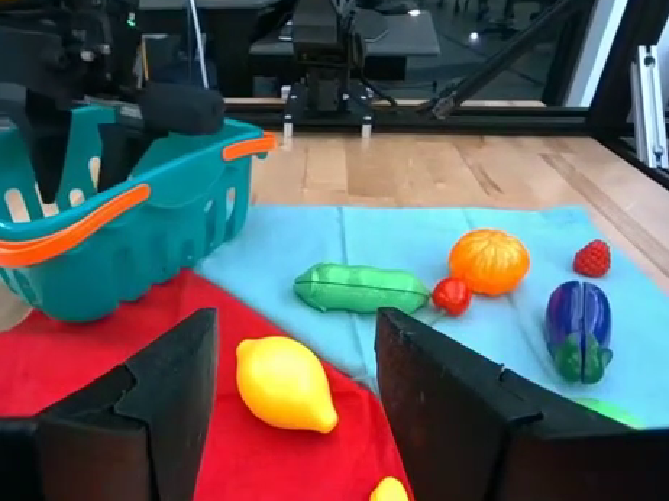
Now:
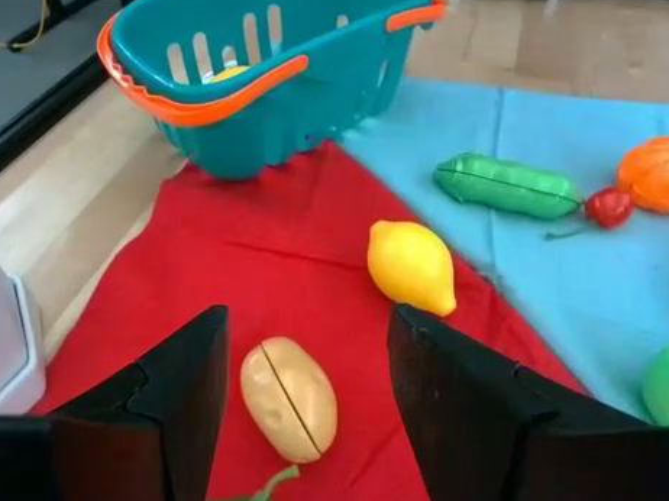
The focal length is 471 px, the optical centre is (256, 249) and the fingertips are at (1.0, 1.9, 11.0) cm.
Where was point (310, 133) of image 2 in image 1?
[166, 264]
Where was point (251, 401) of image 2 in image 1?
out of view
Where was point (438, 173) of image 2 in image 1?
[296, 286]
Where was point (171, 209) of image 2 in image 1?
[8, 364]
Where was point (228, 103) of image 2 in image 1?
[65, 236]
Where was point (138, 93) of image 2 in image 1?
out of view
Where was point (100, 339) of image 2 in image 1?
out of view
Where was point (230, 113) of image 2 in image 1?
[70, 246]
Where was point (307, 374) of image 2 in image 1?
out of view
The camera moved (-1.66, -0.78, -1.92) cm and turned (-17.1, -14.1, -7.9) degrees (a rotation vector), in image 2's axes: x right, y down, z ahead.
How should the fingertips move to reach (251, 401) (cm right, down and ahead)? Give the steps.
In image 1: out of view, so can't triangulate
Estimated depth ≈ 20.4 cm
Right of the camera = (x - centre x) × depth / focal length = (251 - 256) × 20.4 / 471 = -0.2 cm
Down from the camera = (y - centre y) × depth / focal length = (401 - 249) × 20.4 / 471 = 6.6 cm
Offset = (right, down, depth) - fingertips = (-0.2, 6.6, 20.4) - (1.0, 1.9, 11.0) = (-1.2, 4.7, 9.4) cm
Would closing now pinch that exact spot? no
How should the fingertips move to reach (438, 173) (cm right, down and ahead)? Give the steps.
In image 1: (296, 286)
Lens distortion: small
Without the rotation = (296, 286) rotated by (17.1, 14.1, 7.9) degrees = (425, 156)
Disparity in y = 156 - 173 = -17 px
Pixels from centre = 156 - 249 = -93 px
Depth = (focal length × move down - pixels from centre × move ahead) / disparity = (471 × (-0.78) - (-93) × (-1.92)) / (-17) = (-367.38 - 178.56) / (-17) = -545.94 / (-17) = 32.1 cm
Right of the camera ≈ 12.5 cm
Down from the camera ≈ -5.3 cm
Offset = (right, down, depth) - fingertips = (12.5, -5.3, 32.1) - (1.0, 1.9, 11.0) = (11.5, -7.2, 21.1) cm
Would closing now pinch that exact spot? no
